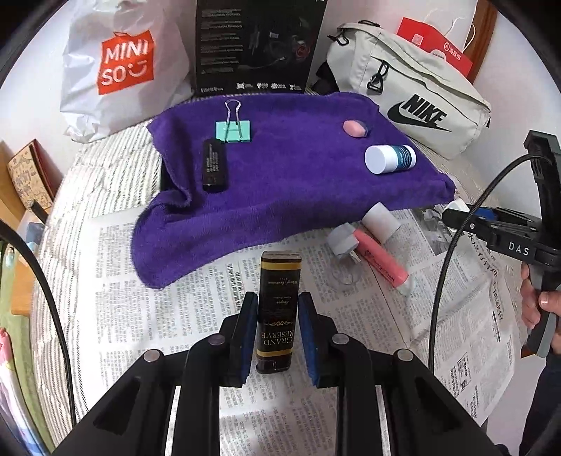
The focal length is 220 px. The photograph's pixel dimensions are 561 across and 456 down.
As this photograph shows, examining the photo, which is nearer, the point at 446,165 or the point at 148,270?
the point at 148,270

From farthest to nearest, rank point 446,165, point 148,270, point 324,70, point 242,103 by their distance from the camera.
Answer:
1. point 324,70
2. point 446,165
3. point 242,103
4. point 148,270

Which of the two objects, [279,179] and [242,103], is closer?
[279,179]

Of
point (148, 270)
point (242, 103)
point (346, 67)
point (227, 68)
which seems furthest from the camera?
point (346, 67)

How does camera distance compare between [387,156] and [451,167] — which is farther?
[451,167]

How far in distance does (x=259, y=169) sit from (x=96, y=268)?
191 mm

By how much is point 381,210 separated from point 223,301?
0.521ft

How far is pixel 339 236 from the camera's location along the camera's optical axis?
17.0cm

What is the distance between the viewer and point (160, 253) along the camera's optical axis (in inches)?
5.34

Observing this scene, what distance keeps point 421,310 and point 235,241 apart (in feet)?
0.59

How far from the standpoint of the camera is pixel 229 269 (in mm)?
166

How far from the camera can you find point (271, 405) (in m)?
0.12

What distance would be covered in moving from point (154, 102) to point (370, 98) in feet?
1.18

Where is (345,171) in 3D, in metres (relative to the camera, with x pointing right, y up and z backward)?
(0.081, 0.086, -0.236)

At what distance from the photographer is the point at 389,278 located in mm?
173

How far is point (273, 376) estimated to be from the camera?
0.13 m

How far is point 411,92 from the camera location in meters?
0.26

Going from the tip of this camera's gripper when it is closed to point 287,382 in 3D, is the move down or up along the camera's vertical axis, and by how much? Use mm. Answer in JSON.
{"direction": "down", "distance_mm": 61}

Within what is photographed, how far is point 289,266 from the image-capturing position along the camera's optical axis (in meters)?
0.12

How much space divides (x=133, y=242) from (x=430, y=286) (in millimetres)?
271

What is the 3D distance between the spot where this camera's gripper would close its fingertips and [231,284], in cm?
4.7

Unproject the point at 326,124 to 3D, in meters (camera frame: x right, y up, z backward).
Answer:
(0.075, 0.181, -0.286)

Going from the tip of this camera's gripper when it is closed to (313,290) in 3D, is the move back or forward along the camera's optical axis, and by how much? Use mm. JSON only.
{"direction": "forward", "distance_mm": 36}

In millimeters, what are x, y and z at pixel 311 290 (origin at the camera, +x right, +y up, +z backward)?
(27, -37, -166)

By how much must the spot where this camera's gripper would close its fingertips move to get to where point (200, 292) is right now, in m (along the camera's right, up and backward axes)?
(-0.059, -0.002, -0.023)

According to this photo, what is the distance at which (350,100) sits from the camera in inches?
11.50

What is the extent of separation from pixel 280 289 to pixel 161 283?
96 millimetres
